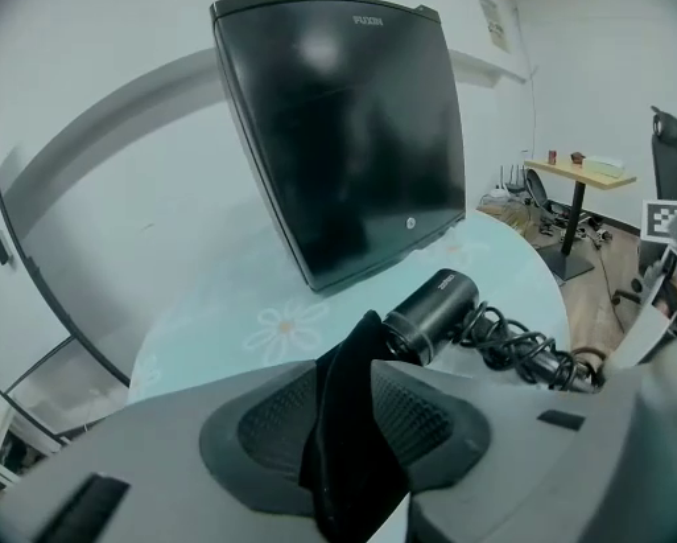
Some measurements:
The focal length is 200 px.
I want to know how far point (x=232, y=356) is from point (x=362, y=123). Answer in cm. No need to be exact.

42 centimeters

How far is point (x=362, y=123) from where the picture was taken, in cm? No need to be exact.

24 centimeters

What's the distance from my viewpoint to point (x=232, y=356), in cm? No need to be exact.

31 centimeters

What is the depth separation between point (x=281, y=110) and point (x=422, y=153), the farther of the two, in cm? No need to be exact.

10 centimeters

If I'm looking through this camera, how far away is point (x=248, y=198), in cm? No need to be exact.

75 centimeters

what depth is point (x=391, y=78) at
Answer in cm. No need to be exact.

22 centimeters

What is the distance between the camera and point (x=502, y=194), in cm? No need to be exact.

140 centimeters

